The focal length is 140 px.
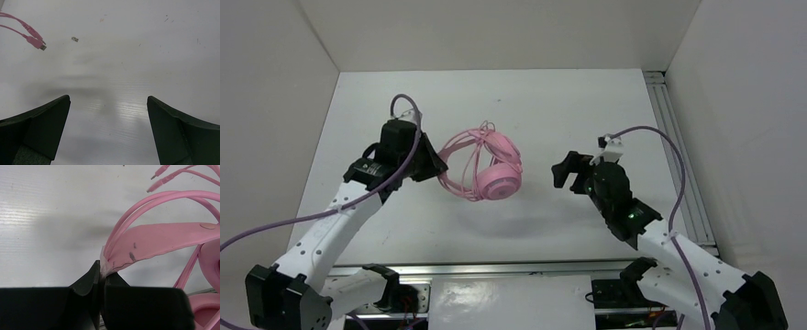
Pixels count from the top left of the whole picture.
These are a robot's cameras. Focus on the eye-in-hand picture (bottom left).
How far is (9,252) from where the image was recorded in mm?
248

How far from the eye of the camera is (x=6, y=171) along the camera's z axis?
0.229 metres

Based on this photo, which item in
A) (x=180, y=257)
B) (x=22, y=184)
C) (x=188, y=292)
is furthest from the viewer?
(x=188, y=292)

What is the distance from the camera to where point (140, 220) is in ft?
1.199

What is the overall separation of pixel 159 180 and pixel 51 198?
0.280m

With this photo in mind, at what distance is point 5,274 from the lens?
9.87 inches

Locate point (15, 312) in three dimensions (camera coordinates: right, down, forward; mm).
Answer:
(-21, 15, 31)

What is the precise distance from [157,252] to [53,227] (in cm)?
22.7

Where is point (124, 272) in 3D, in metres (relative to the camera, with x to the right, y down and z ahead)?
(0.040, 0.068, 0.369)

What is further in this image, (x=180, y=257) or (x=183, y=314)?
(x=180, y=257)

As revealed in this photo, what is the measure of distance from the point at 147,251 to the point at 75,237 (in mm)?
215

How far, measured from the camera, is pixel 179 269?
18.50 inches

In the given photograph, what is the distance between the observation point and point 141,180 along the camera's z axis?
0.348 metres

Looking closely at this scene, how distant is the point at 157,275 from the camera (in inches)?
16.84

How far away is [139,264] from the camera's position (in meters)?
0.388

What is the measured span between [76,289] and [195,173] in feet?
1.708

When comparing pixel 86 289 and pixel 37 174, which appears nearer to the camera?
pixel 86 289
